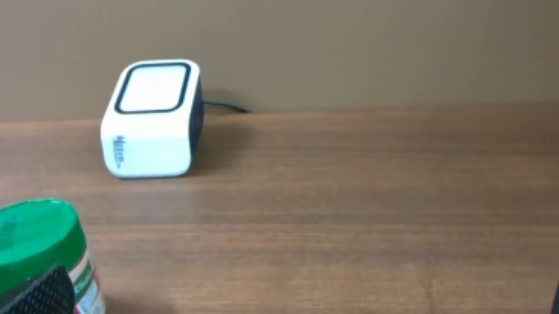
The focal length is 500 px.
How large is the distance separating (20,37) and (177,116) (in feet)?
0.901

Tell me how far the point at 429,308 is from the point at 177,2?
1.447 ft

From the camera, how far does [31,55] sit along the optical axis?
0.637 m

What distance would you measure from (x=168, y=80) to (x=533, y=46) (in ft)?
1.431

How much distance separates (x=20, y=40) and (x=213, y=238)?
39.8 centimetres

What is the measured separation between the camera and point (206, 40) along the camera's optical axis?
609 mm

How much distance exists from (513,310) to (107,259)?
1.008 feet

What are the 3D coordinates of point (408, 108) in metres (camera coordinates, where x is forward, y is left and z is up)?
(0.622, -0.165, 0.062)

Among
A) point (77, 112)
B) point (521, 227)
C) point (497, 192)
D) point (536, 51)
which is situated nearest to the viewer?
point (521, 227)

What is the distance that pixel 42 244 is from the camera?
11.72 inches

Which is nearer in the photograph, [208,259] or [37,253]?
[37,253]

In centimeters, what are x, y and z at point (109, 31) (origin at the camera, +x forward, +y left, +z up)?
(61.3, 20.9, 15.6)

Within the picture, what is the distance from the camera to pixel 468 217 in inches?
16.62

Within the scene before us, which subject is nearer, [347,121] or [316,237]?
[316,237]

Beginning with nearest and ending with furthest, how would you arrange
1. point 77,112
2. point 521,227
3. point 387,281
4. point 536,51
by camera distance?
point 387,281 < point 521,227 < point 536,51 < point 77,112

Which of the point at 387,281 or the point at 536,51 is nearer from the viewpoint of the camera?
the point at 387,281

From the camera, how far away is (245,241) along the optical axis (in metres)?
0.419

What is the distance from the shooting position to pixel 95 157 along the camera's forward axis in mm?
575

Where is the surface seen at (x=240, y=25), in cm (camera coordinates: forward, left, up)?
(59.5, 4.7, 16.1)

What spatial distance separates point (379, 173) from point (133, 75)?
288 mm

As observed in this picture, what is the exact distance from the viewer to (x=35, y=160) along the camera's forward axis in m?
0.579

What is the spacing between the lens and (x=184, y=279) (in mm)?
387

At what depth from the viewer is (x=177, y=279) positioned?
388mm
